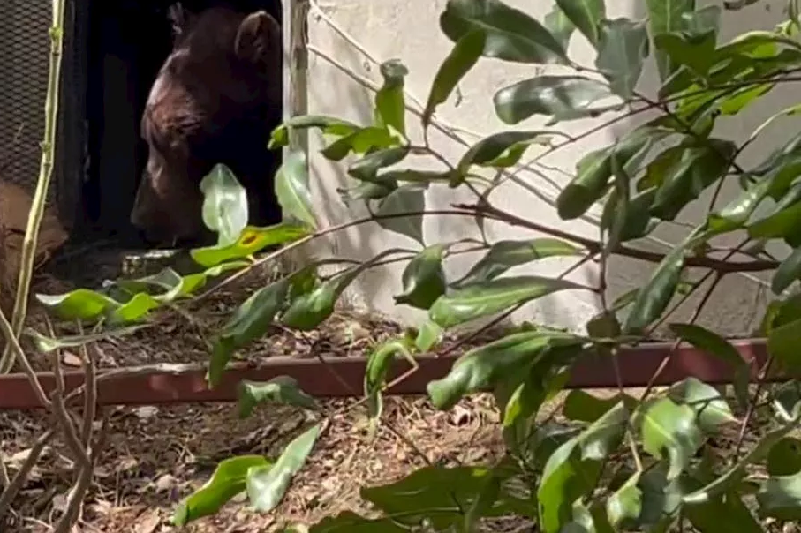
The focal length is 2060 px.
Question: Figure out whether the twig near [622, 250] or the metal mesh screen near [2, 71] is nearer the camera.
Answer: The twig.

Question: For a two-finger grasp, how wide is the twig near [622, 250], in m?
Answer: Approx. 0.01 m.

